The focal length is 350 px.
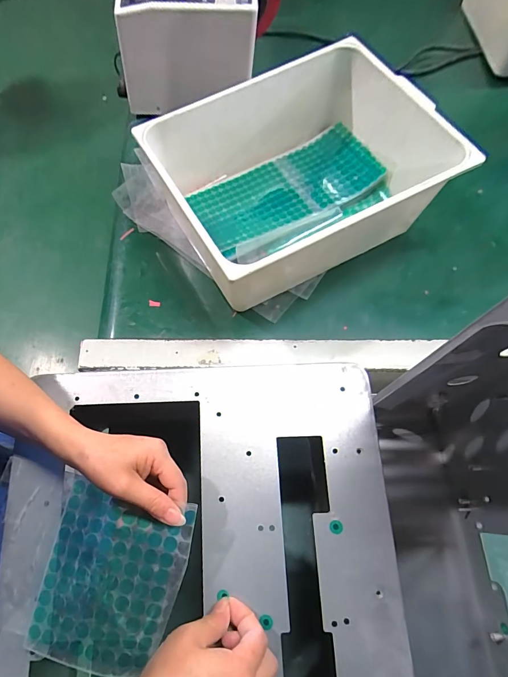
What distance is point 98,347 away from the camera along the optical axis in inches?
19.17

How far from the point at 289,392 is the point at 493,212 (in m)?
0.51

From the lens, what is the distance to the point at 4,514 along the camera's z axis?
0.26 m

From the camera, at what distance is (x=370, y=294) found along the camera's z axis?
579 mm

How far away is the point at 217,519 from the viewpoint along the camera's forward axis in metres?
0.28

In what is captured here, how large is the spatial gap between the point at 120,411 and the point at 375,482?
25.2 cm

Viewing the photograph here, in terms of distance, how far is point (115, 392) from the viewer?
328 millimetres

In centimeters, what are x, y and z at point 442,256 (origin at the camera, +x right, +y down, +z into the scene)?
(28.0, -10.9, 61.5)

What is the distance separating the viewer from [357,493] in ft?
1.01

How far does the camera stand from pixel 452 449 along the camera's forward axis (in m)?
0.45

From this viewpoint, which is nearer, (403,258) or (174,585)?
(174,585)

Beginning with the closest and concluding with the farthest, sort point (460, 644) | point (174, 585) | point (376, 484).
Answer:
point (174, 585)
point (376, 484)
point (460, 644)

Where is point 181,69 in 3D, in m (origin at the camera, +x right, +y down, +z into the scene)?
(-0.136, -0.447, 0.710)

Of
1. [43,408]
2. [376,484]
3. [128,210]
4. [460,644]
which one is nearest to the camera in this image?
[43,408]

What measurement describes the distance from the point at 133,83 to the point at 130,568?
2.928 ft

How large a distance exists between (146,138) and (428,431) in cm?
54.1

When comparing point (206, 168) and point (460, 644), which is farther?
point (206, 168)

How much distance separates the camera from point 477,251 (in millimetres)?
618

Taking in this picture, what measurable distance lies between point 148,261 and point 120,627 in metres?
0.49

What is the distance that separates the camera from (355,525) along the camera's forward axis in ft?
0.97

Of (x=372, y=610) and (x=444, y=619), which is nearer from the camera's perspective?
(x=372, y=610)

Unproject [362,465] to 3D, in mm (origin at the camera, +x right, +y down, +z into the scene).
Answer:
(99, 122, 320)

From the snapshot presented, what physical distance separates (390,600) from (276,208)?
0.54 meters
